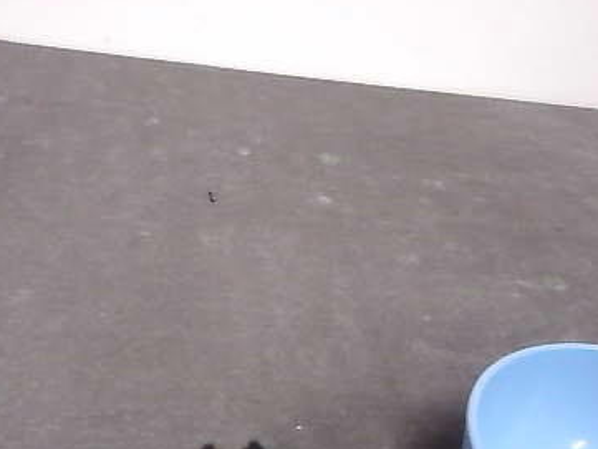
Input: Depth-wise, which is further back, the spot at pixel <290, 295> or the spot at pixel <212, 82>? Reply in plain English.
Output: Farther: the spot at pixel <212, 82>
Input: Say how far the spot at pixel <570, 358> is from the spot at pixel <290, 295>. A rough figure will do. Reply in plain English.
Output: 0.15m or so.
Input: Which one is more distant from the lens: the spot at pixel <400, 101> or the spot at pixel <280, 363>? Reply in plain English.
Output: That's the spot at pixel <400, 101>.
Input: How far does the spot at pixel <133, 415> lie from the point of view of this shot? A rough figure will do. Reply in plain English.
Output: Its depth is about 0.29m.
